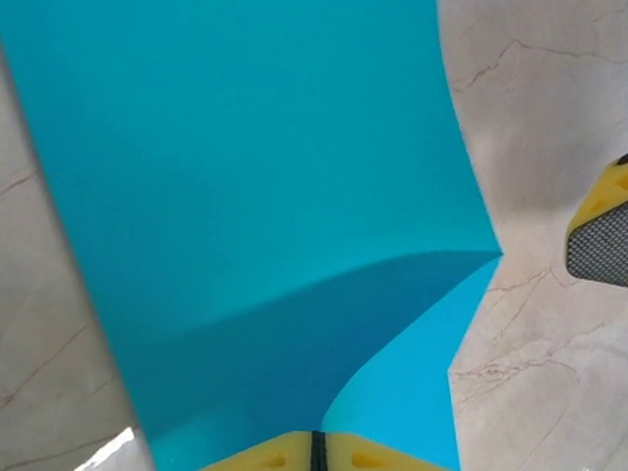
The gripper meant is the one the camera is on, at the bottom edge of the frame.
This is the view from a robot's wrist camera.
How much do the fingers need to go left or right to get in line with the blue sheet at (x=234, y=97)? Left 17 mm.
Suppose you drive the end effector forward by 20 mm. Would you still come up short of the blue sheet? Yes.
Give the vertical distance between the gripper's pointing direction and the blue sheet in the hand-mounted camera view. Up 55 mm.
